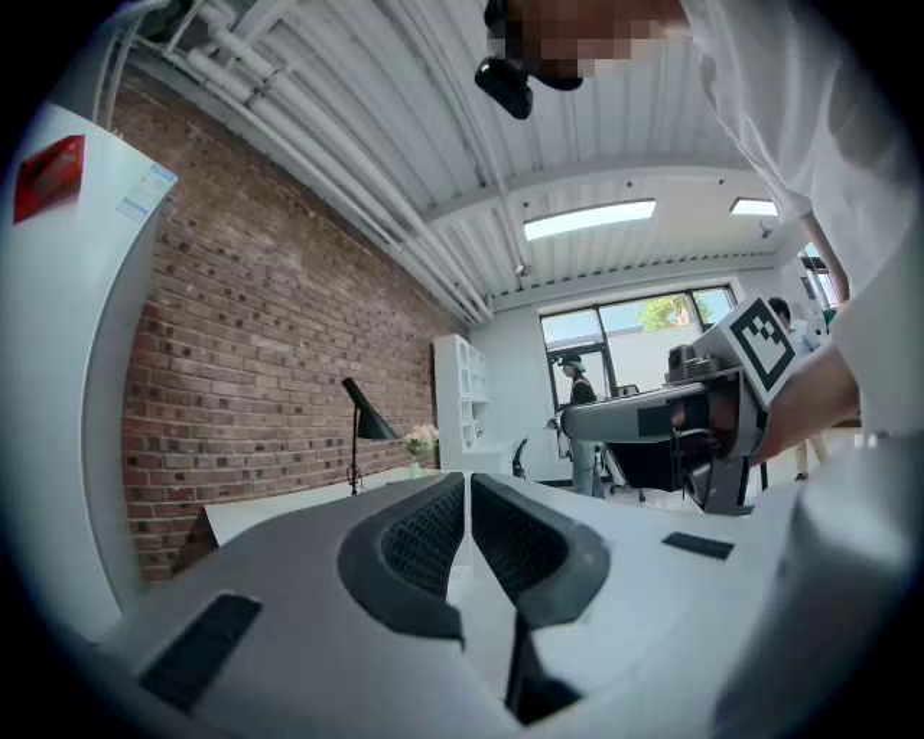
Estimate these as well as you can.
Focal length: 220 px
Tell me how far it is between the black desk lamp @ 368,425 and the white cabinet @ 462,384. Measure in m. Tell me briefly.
Roughly 1.441 m in a straight line.
